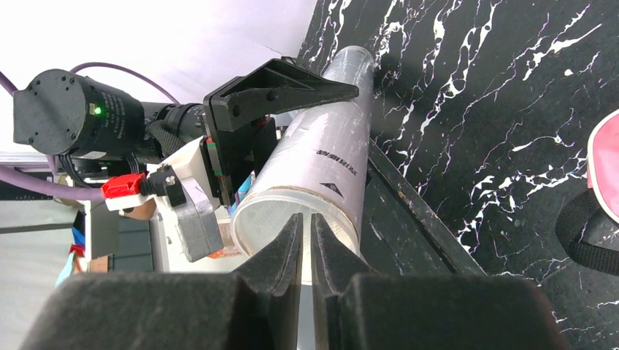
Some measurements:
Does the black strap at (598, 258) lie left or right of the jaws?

For the black strap at (598, 258), it's right.

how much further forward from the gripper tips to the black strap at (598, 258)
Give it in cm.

3.5 centimeters forward.

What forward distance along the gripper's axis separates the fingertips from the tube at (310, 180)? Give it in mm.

Roughly 18 millimeters.

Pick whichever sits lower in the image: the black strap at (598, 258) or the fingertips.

In the image, the black strap at (598, 258) appears lower than the fingertips.

